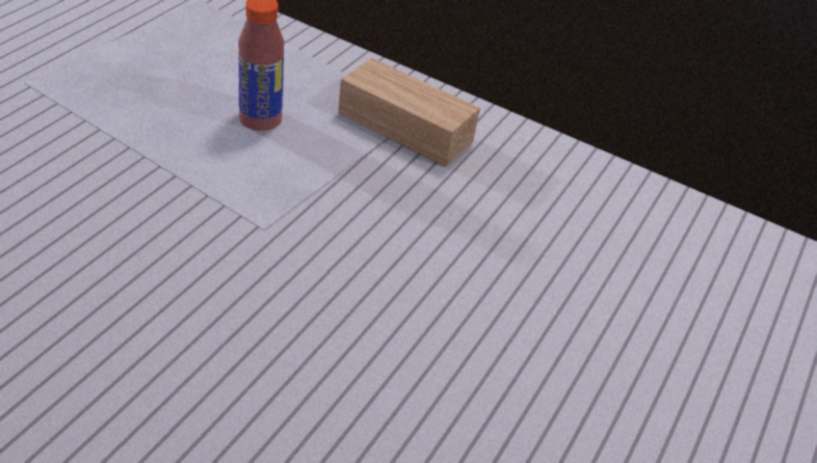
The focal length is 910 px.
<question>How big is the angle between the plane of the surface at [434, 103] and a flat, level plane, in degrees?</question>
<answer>0</answer>
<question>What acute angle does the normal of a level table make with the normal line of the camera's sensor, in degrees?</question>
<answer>48</answer>
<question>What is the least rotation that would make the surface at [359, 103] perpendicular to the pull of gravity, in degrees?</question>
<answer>90</answer>
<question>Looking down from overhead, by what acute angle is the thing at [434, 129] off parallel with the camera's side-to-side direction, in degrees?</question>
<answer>33</answer>
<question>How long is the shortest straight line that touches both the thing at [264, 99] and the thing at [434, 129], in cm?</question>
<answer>6.0</answer>
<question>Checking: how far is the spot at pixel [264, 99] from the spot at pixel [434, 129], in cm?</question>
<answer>17.1</answer>
